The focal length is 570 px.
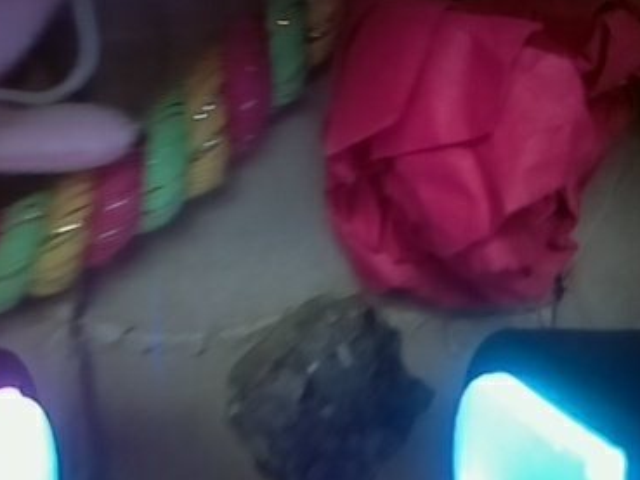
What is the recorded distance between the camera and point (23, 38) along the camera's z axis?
0.089m

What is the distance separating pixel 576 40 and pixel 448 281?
0.047 meters

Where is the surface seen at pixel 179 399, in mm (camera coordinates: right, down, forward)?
(-29, 33, 119)

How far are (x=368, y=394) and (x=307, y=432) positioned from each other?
0.013 meters

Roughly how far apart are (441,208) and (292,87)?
0.040 m

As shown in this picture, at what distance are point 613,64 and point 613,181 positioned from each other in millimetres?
52

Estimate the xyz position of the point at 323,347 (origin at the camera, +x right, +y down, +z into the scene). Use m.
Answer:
(0.001, 0.019, 0.104)

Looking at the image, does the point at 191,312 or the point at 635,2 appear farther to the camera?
the point at 191,312

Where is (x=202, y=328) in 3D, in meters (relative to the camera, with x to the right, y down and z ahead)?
(-0.024, 0.019, 0.120)

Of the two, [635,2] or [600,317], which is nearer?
[635,2]

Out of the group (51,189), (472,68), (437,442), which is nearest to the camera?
(472,68)

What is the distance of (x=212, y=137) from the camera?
99mm

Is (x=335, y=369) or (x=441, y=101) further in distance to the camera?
(x=335, y=369)

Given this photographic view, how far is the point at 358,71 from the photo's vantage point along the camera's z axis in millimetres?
82

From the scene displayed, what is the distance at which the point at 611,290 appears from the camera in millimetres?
131

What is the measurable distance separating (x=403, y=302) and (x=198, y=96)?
0.061 metres

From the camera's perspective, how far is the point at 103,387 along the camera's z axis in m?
0.116

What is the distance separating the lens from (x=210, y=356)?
12.0 cm

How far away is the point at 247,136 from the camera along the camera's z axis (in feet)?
0.341

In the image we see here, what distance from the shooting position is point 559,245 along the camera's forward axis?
10.2cm

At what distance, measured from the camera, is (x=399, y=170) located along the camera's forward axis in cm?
8.5

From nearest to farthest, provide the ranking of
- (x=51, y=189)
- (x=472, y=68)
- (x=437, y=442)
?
(x=472, y=68)
(x=51, y=189)
(x=437, y=442)

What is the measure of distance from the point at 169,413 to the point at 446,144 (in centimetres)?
7.9
